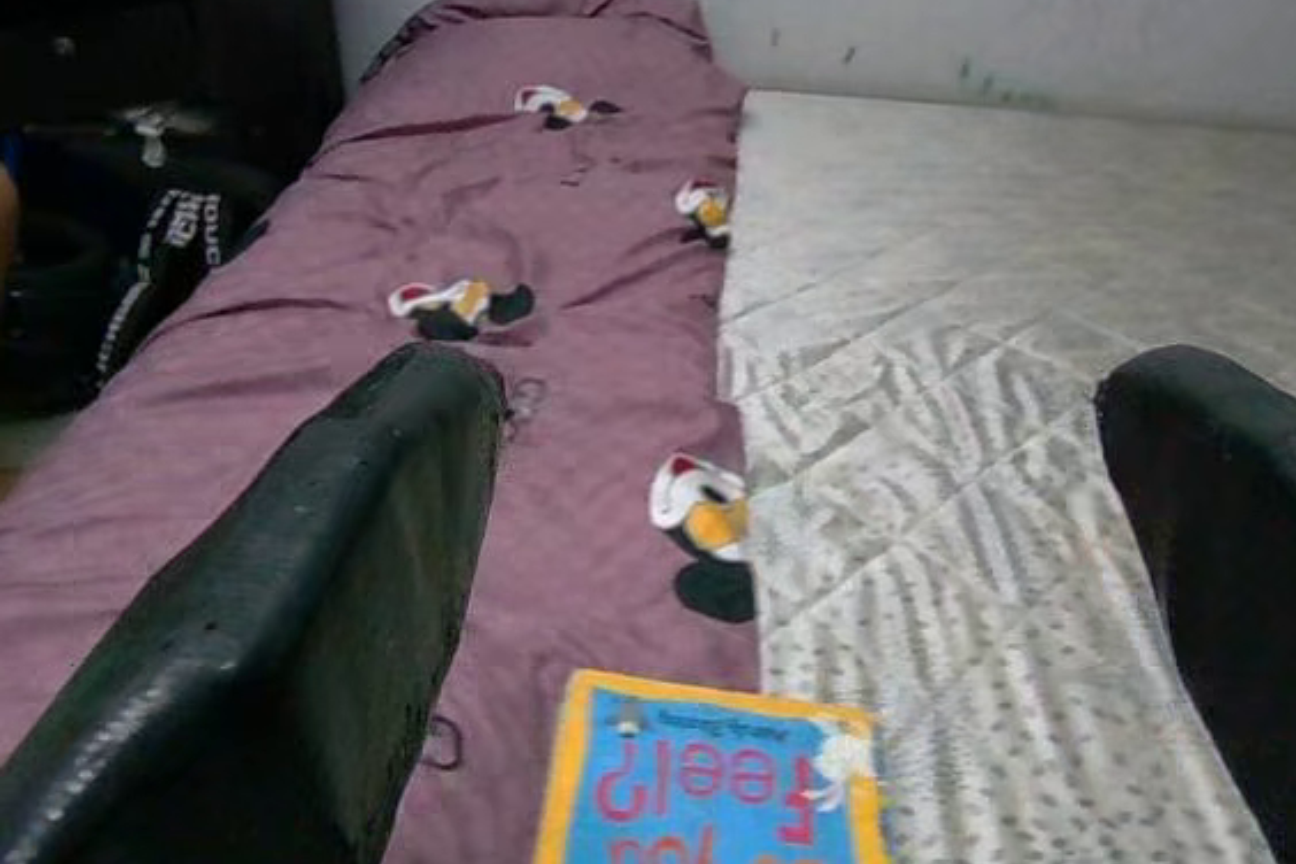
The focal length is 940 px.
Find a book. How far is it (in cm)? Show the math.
Position in the image: (711, 793)
Edges: (550, 778), (872, 778)
Size in the image = 872 - 550 = 322 px
True size: about 15.8 cm
Distance = focal length * true size / size in the image = 940 * 15.8 / 322 = 46.1 cm
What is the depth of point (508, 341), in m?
0.758
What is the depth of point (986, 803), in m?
0.477
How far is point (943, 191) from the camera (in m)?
1.174
